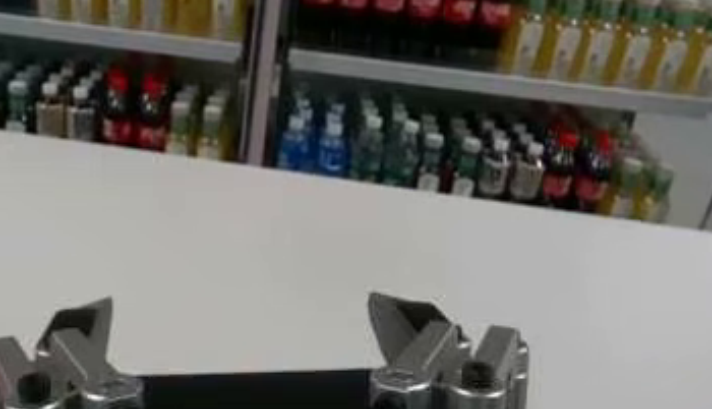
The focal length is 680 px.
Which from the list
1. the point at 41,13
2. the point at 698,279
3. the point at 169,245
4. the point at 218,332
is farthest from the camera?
the point at 41,13

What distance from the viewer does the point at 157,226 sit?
19.82 inches

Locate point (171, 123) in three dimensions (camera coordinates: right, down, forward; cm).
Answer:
(-40.8, -18.0, 145.2)

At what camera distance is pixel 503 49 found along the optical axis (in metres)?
1.465

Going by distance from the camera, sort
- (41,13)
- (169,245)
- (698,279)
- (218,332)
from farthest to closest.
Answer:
(41,13) → (698,279) → (169,245) → (218,332)

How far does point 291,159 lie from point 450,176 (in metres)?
0.357

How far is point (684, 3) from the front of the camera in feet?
4.770

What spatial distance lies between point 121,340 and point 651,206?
1.436 m

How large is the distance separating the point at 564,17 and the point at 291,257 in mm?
1122

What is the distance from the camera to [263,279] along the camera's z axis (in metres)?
0.468

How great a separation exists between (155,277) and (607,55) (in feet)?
4.127

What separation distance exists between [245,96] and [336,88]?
0.374 m

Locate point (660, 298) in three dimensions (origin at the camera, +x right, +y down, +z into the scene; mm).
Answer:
(227, 71, 546)

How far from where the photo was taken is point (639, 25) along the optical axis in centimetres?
145.1

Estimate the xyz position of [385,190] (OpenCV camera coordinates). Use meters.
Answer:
(0.025, -0.013, 0.633)

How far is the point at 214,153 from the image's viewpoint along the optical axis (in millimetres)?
1461

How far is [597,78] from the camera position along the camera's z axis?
4.881ft

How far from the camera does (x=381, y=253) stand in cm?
53.2

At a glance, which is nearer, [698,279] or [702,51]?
[698,279]

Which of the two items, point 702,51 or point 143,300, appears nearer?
point 143,300

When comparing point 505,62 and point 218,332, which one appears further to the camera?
point 505,62

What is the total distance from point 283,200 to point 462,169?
987mm

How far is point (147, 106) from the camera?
4.649ft
